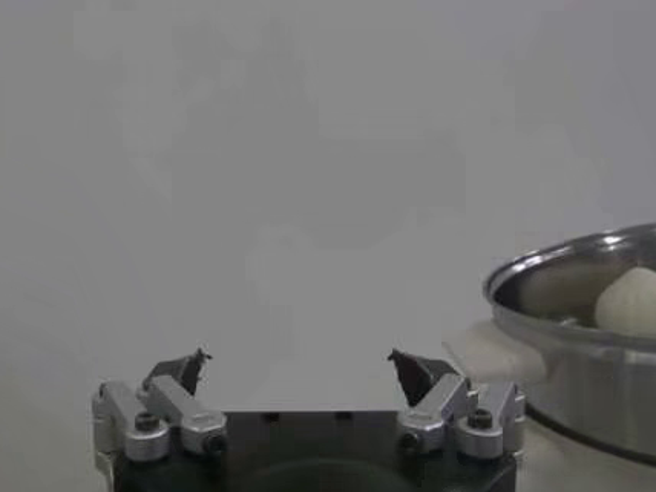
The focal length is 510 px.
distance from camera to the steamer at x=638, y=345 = 27.5 cm
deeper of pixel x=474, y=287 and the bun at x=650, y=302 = Pixel x=474, y=287
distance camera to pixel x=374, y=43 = 61.7 cm
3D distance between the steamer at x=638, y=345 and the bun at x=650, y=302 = 17.9 cm
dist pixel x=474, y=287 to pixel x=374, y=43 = 33.2 cm
